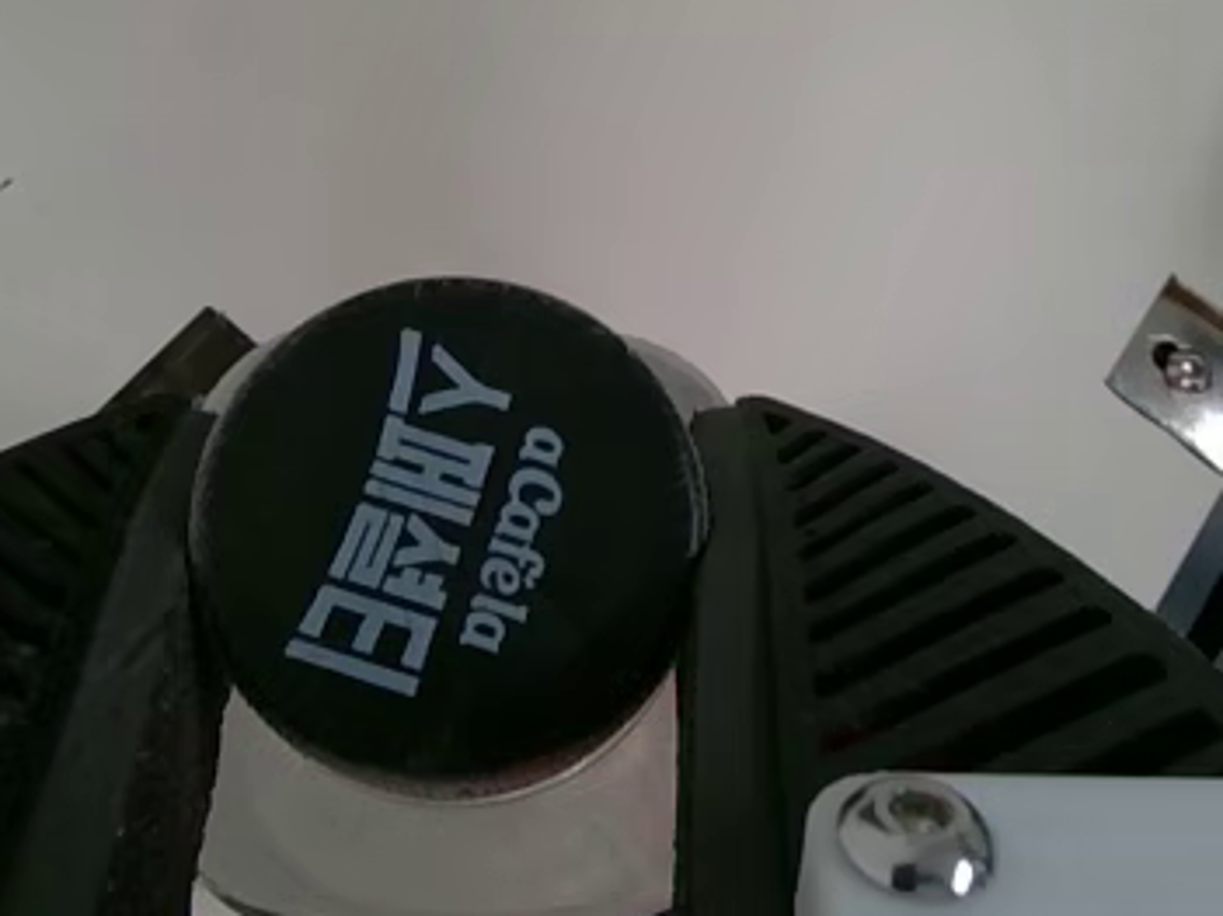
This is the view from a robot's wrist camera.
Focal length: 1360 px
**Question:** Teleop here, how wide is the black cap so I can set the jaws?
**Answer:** Roughly 40 millimeters.

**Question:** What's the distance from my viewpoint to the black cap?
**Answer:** Roughly 106 millimeters.

